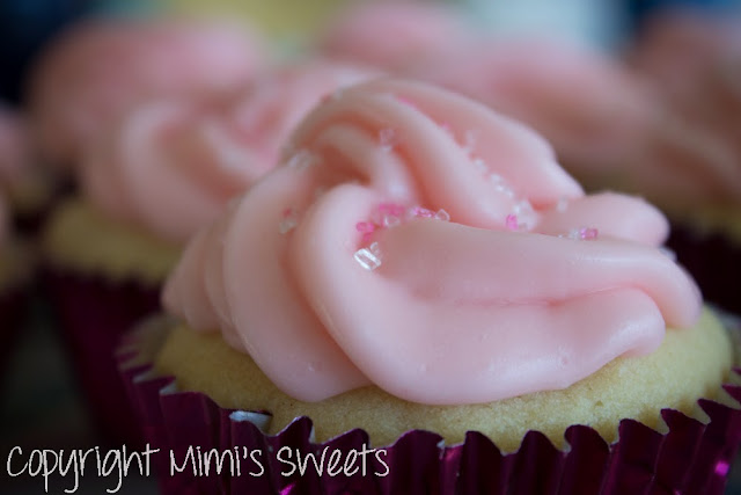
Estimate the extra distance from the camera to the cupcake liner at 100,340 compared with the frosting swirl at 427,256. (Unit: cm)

6.5 cm

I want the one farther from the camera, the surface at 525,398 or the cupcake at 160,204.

the cupcake at 160,204

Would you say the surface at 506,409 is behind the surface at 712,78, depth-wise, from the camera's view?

no

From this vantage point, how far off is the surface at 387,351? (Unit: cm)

14.2 cm

